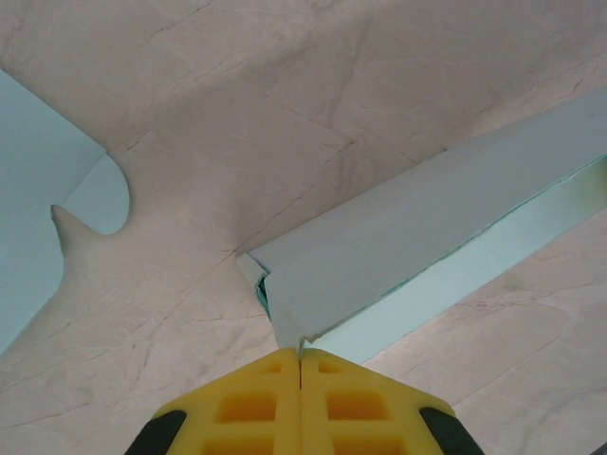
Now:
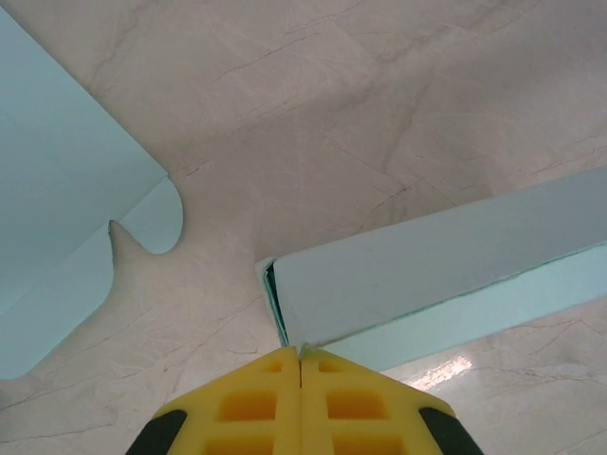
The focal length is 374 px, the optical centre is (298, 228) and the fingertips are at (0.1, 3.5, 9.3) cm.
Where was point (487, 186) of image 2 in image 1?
[432, 131]
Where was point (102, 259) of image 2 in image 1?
[49, 246]
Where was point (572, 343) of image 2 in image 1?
[518, 273]
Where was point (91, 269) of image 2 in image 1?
[39, 257]
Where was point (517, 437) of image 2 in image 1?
[471, 362]
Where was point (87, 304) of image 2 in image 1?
[41, 293]
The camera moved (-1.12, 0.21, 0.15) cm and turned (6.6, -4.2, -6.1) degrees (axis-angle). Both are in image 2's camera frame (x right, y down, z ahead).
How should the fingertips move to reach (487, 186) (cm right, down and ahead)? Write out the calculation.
In image 1: (432, 131)
Lens distortion: small
Corrected for the turn = (432, 131) rotated by (-6.6, 4.2, 6.1) degrees = (468, 190)
Disparity in x = 468 − 487 = -19 px
Pixels from centre = 468 − 298 = 170 px
Depth = (focal length × move right − pixels from centre × move ahead) ÷ disparity = (374 × (-1.12) − 170 × 0.15) ÷ (-19) = (-418.88 − 25.5) ÷ (-19) = -444.38 ÷ (-19) = 23.4 cm
Right of the camera = (x − centre x) × depth ÷ focal length = (487 − 298) × 23.4 ÷ 374 = 11.8 cm
Down from the camera = (y − centre y) × depth ÷ focal length = (186 − 228) × 23.4 ÷ 374 = -2.6 cm
Offset = (right, down, depth) − fingertips = (11.8, -2.6, 23.4) − (0.1, 3.5, 9.3) = (11.7, -6.1, 14.1) cm
Would the fingertips close on that exact spot? no
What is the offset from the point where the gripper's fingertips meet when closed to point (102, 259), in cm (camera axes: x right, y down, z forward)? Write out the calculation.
In image 1: (49, 246)
Lens distortion: small
Corrected for the turn = (49, 246) rotated by (-6.6, 4.2, 6.1) degrees = (82, 263)
Disparity in x = 82 − 102 = -20 px
Pixels from centre = 82 − 298 = -216 px
Depth = (focal length × move right − pixels from centre × move ahead) ÷ disparity = (374 × (-1.12) − (-216) × 0.15) ÷ (-20) = (-418.88 − (-32.4)) ÷ (-20) = -386.48 ÷ (-20) = 19.3 cm
Right of the camera = (x − centre x) × depth ÷ focal length = (102 − 298) × 19.3 ÷ 374 = -10.1 cm
Down from the camera = (y − centre y) × depth ÷ focal length = (259 − 228) × 19.3 ÷ 374 = 1.6 cm
Offset = (right, down, depth) − fingertips = (-10.1, 1.6, 19.3) − (0.1, 3.5, 9.3) = (-10.2, -1.9, 10.0) cm
Would the fingertips close on that exact spot? no
